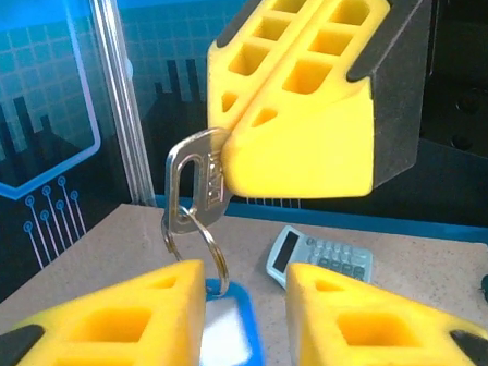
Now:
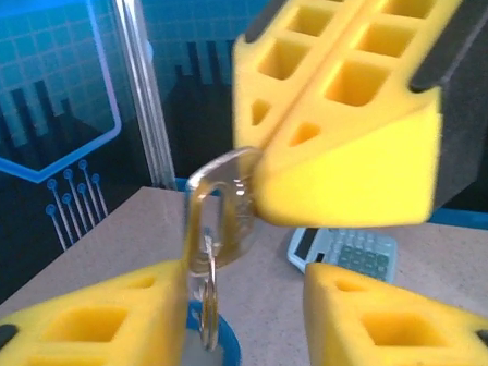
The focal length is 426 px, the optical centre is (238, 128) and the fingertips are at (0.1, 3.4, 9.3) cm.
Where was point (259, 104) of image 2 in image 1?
[229, 95]
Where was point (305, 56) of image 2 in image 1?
[266, 56]
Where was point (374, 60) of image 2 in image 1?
[320, 58]
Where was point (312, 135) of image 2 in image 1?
[270, 118]
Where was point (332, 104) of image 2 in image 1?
[287, 93]
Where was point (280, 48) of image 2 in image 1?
[246, 51]
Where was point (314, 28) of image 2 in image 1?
[274, 35]
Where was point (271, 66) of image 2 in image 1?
[239, 66]
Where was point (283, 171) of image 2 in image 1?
[247, 147]
